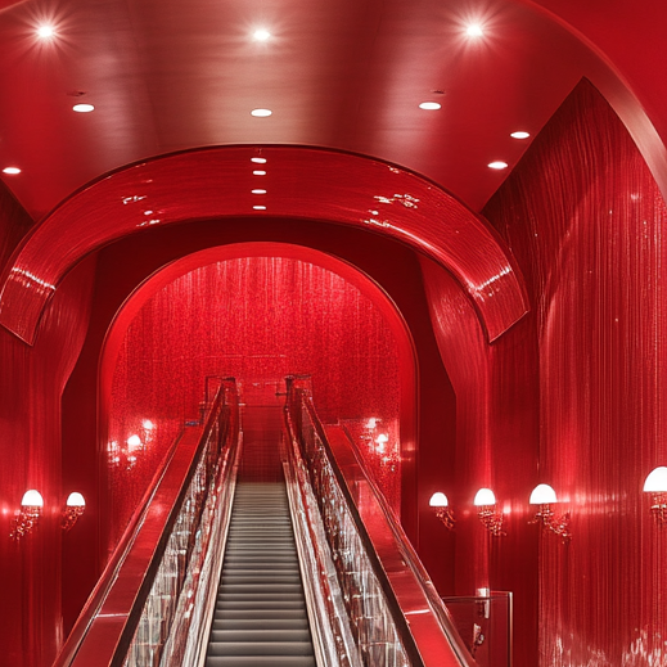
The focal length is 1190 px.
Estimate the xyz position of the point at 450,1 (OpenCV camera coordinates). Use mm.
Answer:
(745, -2125, 8010)

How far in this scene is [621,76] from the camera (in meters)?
6.71

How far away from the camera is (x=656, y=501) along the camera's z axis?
8.21m

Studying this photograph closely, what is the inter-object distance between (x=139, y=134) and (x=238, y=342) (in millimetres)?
12287

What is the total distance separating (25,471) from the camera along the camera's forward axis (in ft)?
45.1

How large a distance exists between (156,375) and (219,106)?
12302 mm

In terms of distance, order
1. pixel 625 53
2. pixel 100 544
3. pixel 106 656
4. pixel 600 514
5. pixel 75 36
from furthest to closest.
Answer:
1. pixel 100 544
2. pixel 600 514
3. pixel 75 36
4. pixel 625 53
5. pixel 106 656

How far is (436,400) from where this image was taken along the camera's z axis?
1684cm

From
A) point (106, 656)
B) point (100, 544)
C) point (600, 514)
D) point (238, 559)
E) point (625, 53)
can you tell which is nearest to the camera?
point (106, 656)

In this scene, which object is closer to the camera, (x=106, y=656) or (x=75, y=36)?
(x=106, y=656)

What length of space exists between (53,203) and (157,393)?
9340 mm

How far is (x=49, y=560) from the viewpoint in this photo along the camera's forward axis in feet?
49.7

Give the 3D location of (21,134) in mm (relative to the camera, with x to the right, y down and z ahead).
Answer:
(-2779, -1762, 10631)

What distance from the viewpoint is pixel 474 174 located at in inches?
485

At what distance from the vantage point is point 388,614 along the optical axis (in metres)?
6.75

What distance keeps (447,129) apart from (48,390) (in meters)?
7.15

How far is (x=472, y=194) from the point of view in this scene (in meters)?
13.0

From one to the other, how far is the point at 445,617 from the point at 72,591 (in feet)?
36.0

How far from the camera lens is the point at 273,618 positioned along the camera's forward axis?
988 centimetres

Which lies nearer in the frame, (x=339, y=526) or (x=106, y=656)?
(x=106, y=656)

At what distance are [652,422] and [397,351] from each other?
9.77 metres

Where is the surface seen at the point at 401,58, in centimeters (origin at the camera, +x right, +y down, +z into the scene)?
(50, -204, 920)
